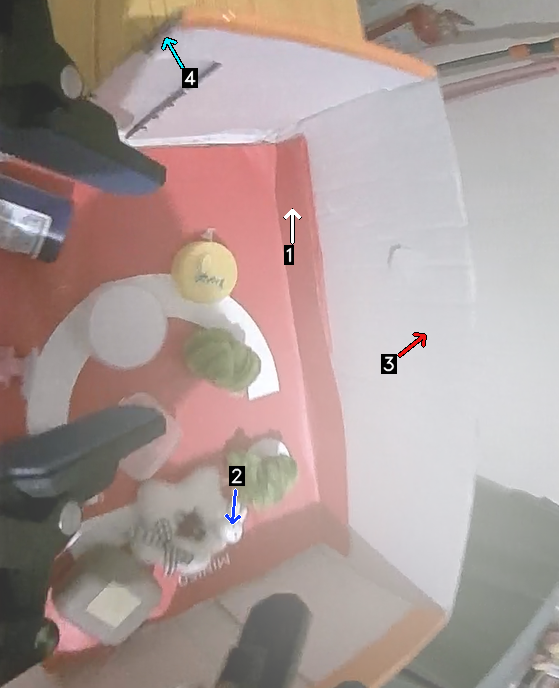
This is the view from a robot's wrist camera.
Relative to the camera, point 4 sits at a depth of 0.097 meters.
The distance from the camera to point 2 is 0.245 meters.
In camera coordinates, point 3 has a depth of 0.238 meters.
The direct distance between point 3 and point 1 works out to 0.107 meters.
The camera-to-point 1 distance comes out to 0.260 meters.
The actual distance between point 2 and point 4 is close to 0.237 meters.
